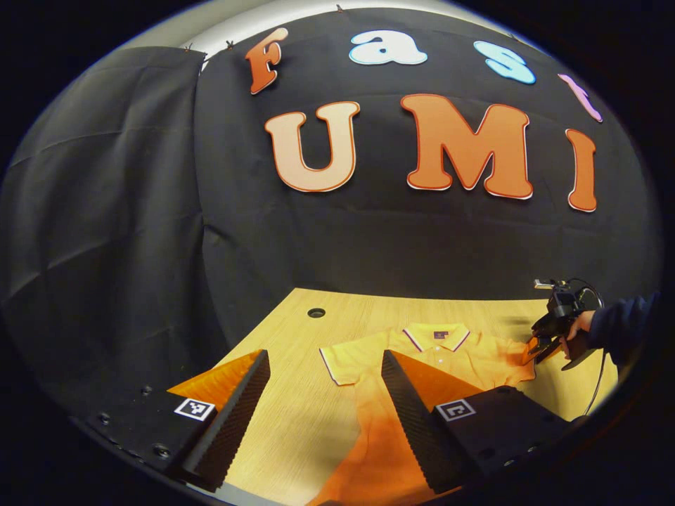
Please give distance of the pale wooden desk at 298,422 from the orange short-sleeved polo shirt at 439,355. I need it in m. 0.353
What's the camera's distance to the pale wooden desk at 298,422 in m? 0.283
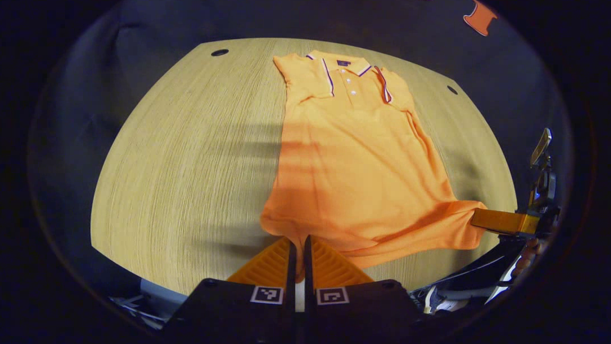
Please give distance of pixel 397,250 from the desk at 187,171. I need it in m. 0.311
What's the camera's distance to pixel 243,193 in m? 0.218
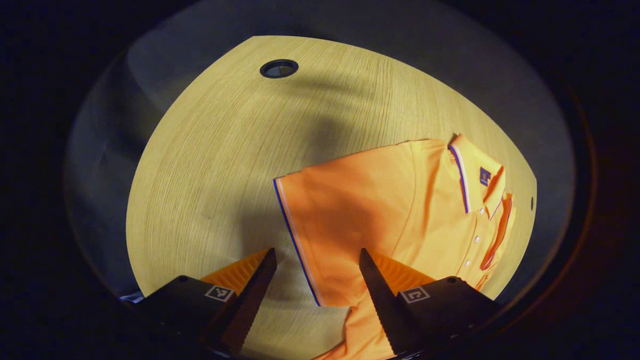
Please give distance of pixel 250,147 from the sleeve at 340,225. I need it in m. 0.125
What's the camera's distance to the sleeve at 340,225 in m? 0.151
